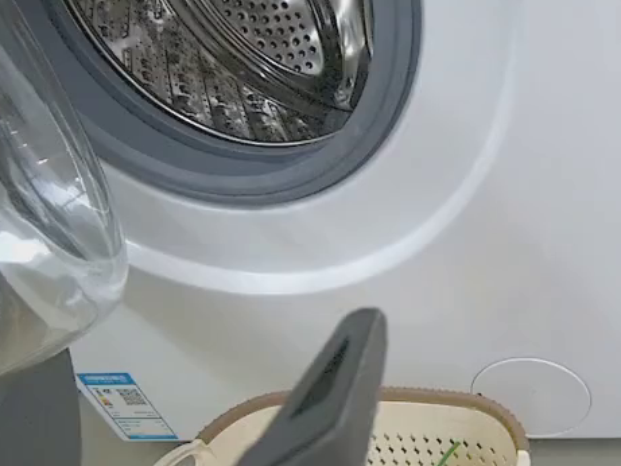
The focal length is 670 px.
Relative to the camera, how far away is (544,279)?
0.50 meters

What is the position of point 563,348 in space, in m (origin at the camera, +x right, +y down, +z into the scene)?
(0.211, 0.097, 0.530)

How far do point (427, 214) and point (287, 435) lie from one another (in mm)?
448

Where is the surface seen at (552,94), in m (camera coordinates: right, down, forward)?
(0.155, -0.092, 0.417)

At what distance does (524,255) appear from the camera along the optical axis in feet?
1.62

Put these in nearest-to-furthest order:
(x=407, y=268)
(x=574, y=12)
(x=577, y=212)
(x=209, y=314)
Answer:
(x=574, y=12) < (x=577, y=212) < (x=407, y=268) < (x=209, y=314)

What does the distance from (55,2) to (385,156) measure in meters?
0.30

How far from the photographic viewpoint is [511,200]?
1.543 feet

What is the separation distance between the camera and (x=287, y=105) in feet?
2.86

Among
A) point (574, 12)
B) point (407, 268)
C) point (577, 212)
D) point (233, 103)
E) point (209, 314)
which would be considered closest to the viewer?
point (574, 12)

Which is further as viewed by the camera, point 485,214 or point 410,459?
point 410,459

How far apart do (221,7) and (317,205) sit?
349mm

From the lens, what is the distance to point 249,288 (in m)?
0.62

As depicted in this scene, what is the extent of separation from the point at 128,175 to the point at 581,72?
38.6 cm

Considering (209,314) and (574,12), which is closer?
(574,12)

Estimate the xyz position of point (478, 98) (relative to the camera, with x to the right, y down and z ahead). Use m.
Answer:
(0.114, -0.094, 0.456)

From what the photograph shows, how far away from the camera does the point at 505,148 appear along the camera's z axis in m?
0.45

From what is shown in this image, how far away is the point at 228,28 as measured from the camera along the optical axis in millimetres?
814

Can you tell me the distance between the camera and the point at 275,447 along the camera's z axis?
8.5cm

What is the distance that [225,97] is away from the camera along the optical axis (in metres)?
0.81

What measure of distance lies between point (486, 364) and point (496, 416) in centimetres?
7.4

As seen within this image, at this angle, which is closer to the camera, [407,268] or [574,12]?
[574,12]

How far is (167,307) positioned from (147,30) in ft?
0.91
